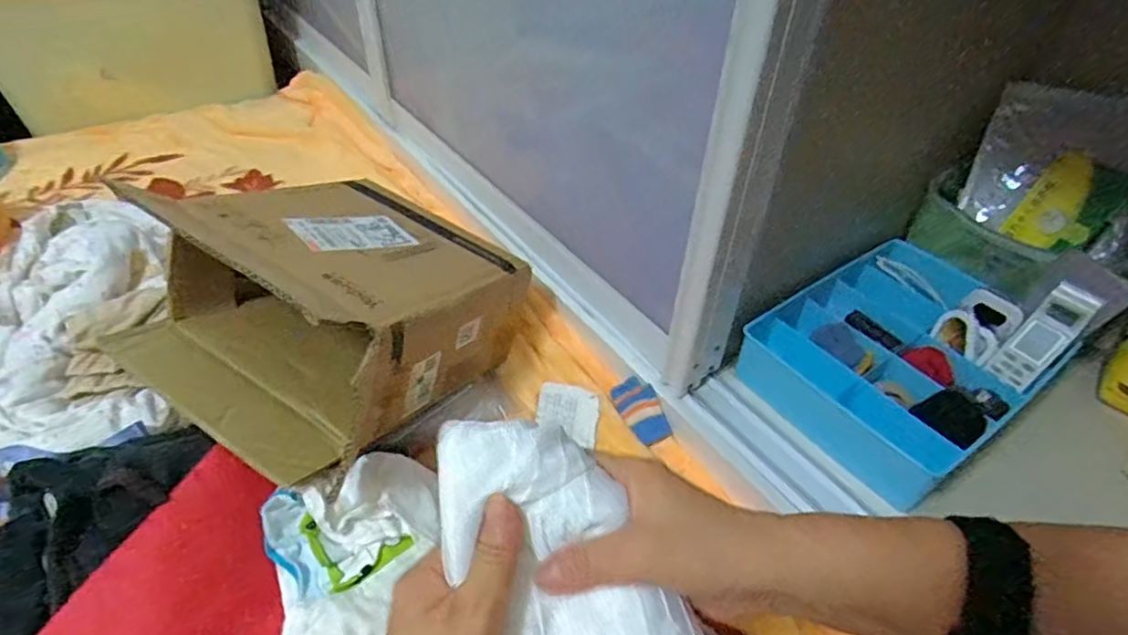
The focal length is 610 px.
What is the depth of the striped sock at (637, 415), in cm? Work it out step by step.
Edge pixels: (623, 380), (661, 441)
Real size parallel to the image plane ≈ 8.7 cm
Apparent size = √((661 - 623)² + (441 - 380)²) = 72 px
Distance = focal length · real size / apparent size = 610 · 8.7 / 72 = 73.7 cm
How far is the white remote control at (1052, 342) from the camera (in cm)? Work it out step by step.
Edge pixels: (1086, 290), (1003, 381)
Real size parallel to the image plane ≈ 14.2 cm
Apparent size = √((1086 - 1003)² + (381 - 290)²) = 123 px
Distance = focal length · real size / apparent size = 610 · 14.2 / 123 = 70.4 cm
